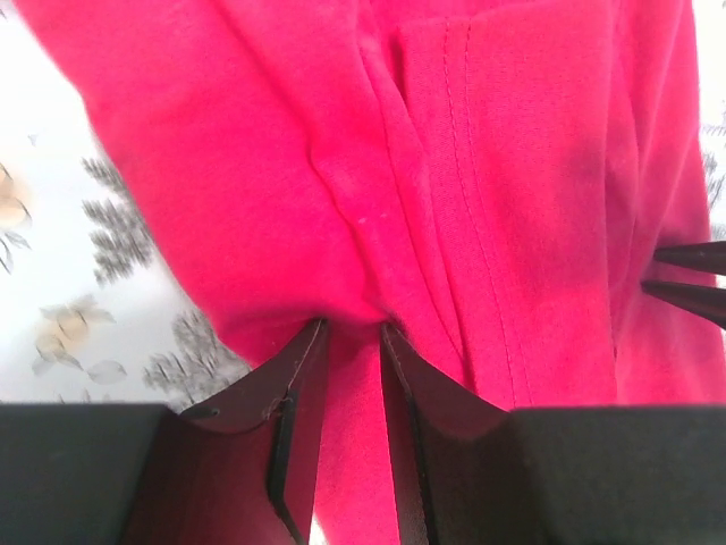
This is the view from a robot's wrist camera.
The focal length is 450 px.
> Any idea how far the spot at pixel column 211, row 47 is from the spot at pixel column 106, row 307, in inches? Use a full sentence.
In the real scene, the spot at pixel column 211, row 47 and the spot at pixel column 106, row 307 are separated by 3.1 inches, point to point.
> Is the spot at pixel column 211, row 47 less than 7.4 inches away from where the picture was taken?
yes
> Can you see whether the spot at pixel column 152, row 19 or the spot at pixel column 512, row 162 is farther from the camera? Use a full sentence.
Seen from the camera, of the spot at pixel column 152, row 19 and the spot at pixel column 512, row 162 the further one is the spot at pixel column 512, row 162.
> Order the spot at pixel column 153, row 382 and the spot at pixel column 585, row 382 by distance to the camera: which is closest? Use a full sentence.
Between the spot at pixel column 153, row 382 and the spot at pixel column 585, row 382, the one closer to the camera is the spot at pixel column 153, row 382.
> Please tell me the depth of the spot at pixel column 106, row 307 as seen from the camera. I need it in inches. Use a full sentence.
The spot at pixel column 106, row 307 has a depth from the camera of 5.1 inches.
> Guess how far the spot at pixel column 372, row 159 is from the lens. I need it in inches. Use a full sentence.
In this image, the depth of the spot at pixel column 372, row 159 is roughly 5.3 inches.
> How far off is the spot at pixel column 512, row 162 from the spot at pixel column 152, row 19, in inches? Use a full sentence.
The vector from the spot at pixel column 152, row 19 to the spot at pixel column 512, row 162 has a length of 4.4 inches.
> Distance from the spot at pixel column 153, row 382 to the spot at pixel column 372, row 159, in inches? Use a full sentence.
As the crow flies, the spot at pixel column 372, row 159 to the spot at pixel column 153, row 382 is 3.8 inches.
